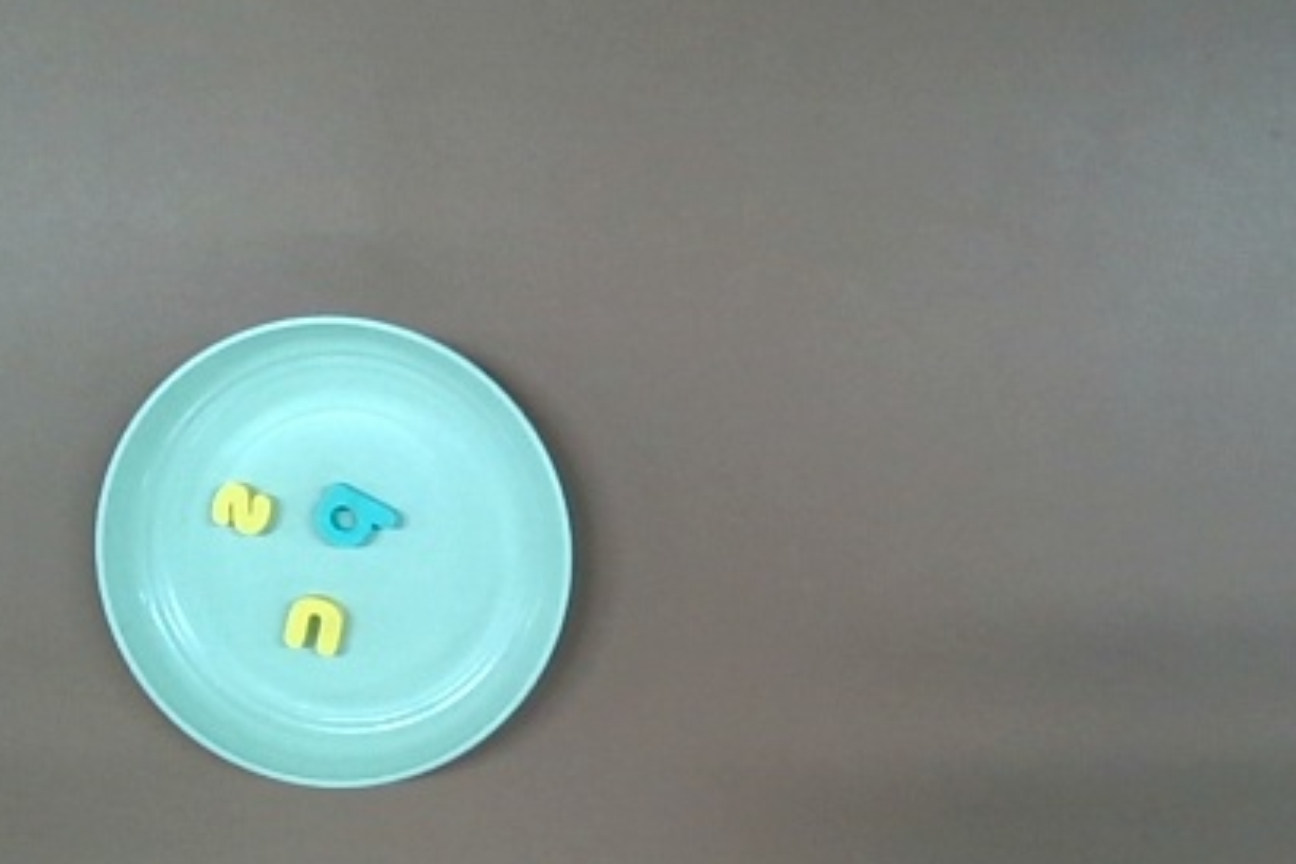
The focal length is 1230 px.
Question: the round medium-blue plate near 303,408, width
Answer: 19.9 cm

